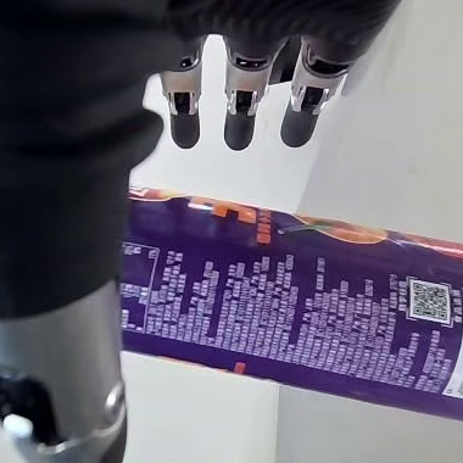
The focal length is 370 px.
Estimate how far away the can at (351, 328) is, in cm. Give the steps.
Real size ≈ 5.5 cm
Edges: (340, 395), (370, 228)
Size in pixels = √((370 - 340)² + (395 - 228)²) = 170 px
Depth = focal length · real size / size in pixels = 370 · 5.5 / 170 = 12.0 cm
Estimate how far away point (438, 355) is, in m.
0.108
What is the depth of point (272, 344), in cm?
11.3
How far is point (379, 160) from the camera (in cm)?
35.9
